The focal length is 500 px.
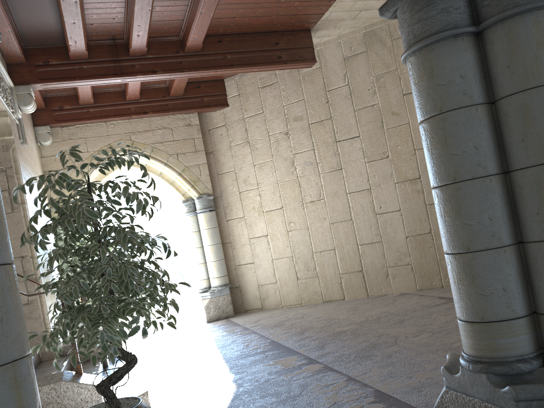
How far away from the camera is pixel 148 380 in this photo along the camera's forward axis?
4.20 metres

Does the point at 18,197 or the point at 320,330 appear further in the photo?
the point at 320,330

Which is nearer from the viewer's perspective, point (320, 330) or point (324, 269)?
point (320, 330)

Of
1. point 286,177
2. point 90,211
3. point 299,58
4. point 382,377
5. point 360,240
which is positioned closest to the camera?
point 90,211

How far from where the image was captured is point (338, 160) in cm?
649

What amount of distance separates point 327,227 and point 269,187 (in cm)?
101

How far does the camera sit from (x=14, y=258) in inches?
174

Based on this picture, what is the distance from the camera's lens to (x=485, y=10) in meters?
1.60

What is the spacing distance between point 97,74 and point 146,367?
3007mm

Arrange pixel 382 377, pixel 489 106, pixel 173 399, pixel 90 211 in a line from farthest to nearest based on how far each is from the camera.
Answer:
pixel 173 399 → pixel 382 377 → pixel 90 211 → pixel 489 106

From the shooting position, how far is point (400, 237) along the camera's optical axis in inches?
243

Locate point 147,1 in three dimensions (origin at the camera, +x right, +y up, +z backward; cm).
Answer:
(-105, 171, -433)

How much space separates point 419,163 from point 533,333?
465 cm

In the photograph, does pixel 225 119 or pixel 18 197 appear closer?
pixel 18 197

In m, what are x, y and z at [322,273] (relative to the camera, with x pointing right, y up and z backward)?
(0.68, -0.92, -6.63)

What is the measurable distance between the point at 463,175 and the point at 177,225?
7513mm

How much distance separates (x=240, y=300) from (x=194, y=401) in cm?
388

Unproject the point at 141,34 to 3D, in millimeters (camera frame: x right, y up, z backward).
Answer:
(-1259, 1629, -4910)

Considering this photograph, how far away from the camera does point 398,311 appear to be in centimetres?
505

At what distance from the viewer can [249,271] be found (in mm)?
7127

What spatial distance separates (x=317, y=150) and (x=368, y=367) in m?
3.76

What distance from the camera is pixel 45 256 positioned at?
5060 mm

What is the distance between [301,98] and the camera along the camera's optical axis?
6.70 m
